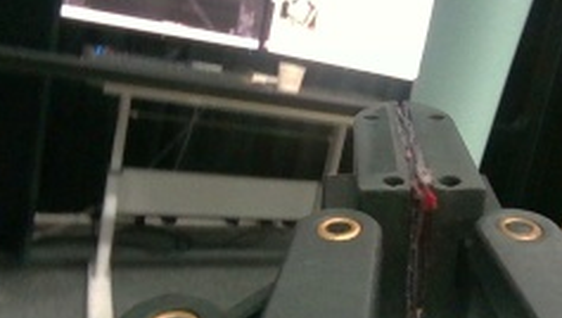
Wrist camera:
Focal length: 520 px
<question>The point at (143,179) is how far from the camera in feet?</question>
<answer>Approx. 5.6ft</answer>
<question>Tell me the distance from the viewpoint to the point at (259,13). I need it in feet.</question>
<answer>Approx. 5.3ft</answer>
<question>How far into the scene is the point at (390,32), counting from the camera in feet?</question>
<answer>Approx. 5.7ft</answer>
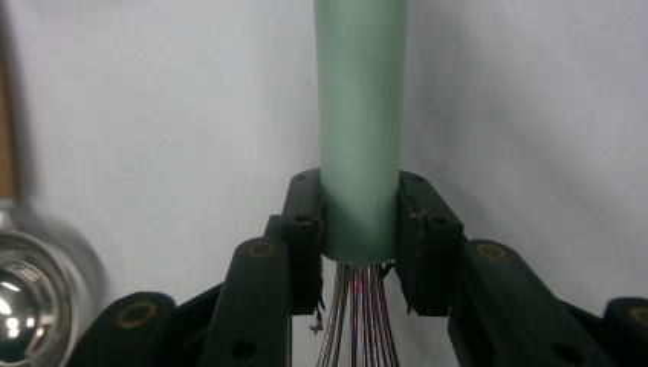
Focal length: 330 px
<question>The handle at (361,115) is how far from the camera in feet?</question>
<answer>Approx. 0.3ft</answer>
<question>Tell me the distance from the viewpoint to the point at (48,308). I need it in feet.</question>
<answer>Approx. 0.5ft</answer>
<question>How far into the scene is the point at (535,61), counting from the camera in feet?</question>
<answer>Approx. 0.4ft</answer>
